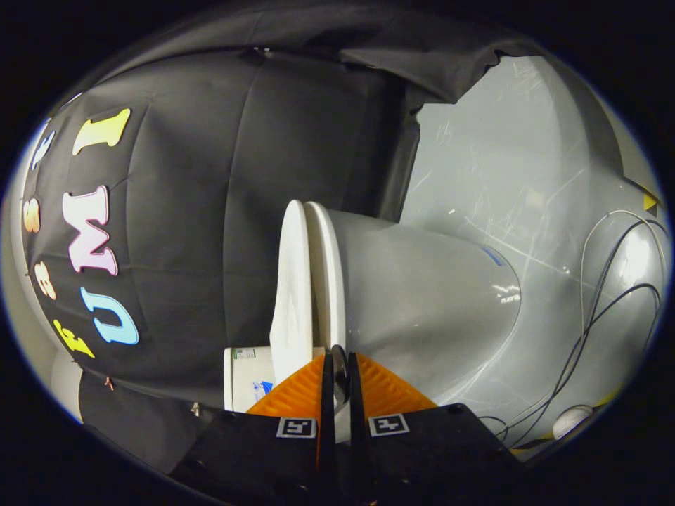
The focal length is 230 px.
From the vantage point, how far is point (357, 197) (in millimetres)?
724

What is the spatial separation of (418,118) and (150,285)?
3.798 ft

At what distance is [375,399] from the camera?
0.274 ft

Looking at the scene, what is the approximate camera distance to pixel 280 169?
621mm

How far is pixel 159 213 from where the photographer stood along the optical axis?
0.54 meters

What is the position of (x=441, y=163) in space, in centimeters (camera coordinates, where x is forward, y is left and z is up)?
(56.3, -29.3, 29.5)

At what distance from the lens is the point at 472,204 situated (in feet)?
1.50

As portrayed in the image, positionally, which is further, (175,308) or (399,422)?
(175,308)

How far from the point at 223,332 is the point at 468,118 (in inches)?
44.85

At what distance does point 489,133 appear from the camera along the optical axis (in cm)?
39.2

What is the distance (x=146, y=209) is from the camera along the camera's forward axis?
52.1 centimetres

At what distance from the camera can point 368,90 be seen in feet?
1.92

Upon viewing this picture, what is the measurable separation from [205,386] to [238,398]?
70.4cm

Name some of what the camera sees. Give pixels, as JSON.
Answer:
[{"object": "seat", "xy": [326, 281]}, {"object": "toilet lid", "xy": [291, 295]}]

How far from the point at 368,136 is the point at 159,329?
111.4cm

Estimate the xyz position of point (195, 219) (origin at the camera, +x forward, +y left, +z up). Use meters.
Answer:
(0.594, 0.424, 0.120)

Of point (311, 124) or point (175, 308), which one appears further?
point (175, 308)

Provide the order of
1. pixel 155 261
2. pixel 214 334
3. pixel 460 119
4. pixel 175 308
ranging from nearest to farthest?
pixel 460 119 < pixel 155 261 < pixel 175 308 < pixel 214 334
